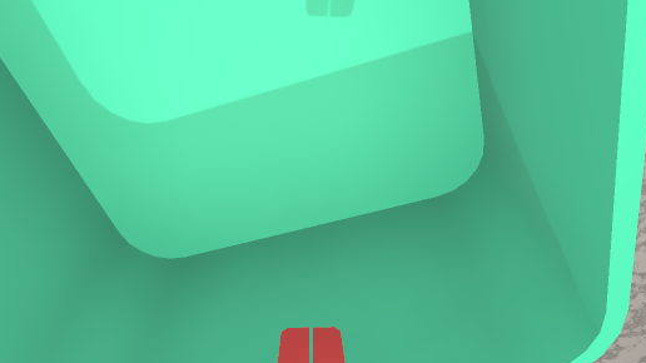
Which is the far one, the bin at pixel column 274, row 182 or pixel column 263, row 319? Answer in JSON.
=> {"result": "bin at pixel column 274, row 182"}
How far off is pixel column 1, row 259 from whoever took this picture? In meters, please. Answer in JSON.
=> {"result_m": 0.106}
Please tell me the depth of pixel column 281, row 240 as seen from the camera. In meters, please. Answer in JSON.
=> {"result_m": 0.151}
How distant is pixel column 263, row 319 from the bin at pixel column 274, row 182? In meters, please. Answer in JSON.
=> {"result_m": 0.043}
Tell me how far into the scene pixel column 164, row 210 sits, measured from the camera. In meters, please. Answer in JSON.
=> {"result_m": 0.149}
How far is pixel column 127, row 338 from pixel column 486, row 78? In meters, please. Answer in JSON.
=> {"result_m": 0.123}
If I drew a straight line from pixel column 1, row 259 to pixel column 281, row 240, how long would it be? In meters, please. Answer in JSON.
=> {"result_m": 0.077}
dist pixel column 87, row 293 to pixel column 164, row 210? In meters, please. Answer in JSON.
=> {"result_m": 0.034}
